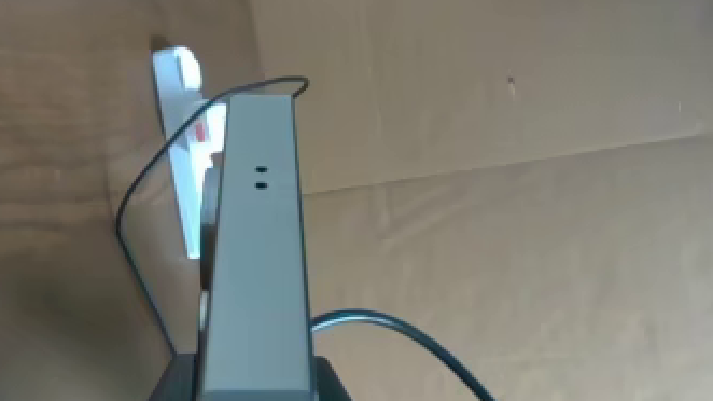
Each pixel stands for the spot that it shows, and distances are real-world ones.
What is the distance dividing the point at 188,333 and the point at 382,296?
1.557 feet

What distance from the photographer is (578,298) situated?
1.056 meters

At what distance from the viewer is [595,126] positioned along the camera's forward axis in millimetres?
1025

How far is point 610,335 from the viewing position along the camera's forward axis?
1055 mm

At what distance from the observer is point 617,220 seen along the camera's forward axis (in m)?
1.035

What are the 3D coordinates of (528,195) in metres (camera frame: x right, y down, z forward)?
(0.244, -0.010, 1.051)

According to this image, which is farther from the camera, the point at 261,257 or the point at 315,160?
the point at 315,160

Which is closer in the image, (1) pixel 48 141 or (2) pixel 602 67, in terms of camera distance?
(1) pixel 48 141

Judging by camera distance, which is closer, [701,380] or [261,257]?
[261,257]

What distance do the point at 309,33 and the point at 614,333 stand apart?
2.041ft

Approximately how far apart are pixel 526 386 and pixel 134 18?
0.773 meters

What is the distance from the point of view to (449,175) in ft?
3.501

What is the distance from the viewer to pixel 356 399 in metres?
1.118

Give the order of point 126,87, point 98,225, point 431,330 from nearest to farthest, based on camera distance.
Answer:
point 98,225, point 126,87, point 431,330

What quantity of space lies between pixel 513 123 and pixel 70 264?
728mm

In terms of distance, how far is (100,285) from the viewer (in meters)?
0.511

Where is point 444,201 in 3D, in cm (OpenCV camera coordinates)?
(12.7, -0.1, 107.2)

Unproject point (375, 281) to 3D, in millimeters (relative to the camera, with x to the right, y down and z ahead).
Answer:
(25, 122, 1101)

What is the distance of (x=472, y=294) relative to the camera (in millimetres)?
1080

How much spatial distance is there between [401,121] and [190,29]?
1.271ft

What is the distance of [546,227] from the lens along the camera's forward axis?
3.454ft

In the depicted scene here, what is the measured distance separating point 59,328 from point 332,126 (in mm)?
685

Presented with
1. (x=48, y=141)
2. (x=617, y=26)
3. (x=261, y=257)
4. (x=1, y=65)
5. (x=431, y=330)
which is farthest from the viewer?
(x=431, y=330)
